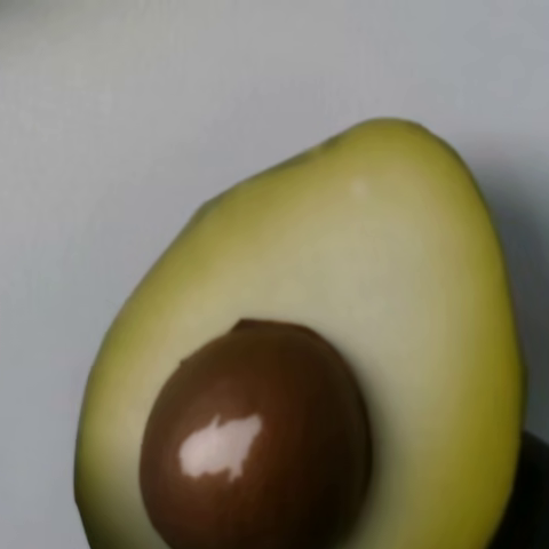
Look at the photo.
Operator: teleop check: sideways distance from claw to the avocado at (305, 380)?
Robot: 1.0 centimeters right
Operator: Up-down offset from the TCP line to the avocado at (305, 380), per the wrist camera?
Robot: 2.6 centimeters up
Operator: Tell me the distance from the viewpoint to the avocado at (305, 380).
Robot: 9.3 centimeters
